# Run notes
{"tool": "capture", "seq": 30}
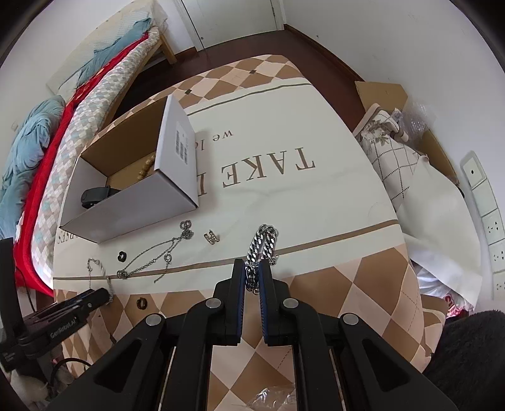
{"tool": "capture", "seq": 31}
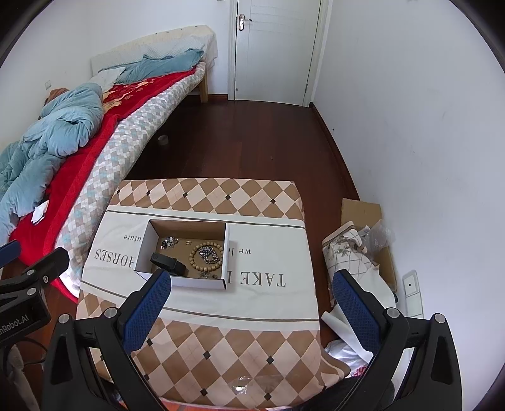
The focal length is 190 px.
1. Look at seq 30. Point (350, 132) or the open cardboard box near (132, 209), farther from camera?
point (350, 132)
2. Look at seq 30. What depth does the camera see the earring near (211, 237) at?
18.2 centimetres
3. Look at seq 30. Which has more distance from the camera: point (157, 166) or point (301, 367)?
point (157, 166)
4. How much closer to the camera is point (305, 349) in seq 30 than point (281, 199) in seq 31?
48.2 centimetres
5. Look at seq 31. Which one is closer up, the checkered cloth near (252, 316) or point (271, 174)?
the checkered cloth near (252, 316)
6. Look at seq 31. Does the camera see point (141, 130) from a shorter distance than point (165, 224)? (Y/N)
N
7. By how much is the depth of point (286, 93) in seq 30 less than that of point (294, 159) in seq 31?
112.9 centimetres
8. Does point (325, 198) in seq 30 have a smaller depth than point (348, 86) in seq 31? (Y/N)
Y
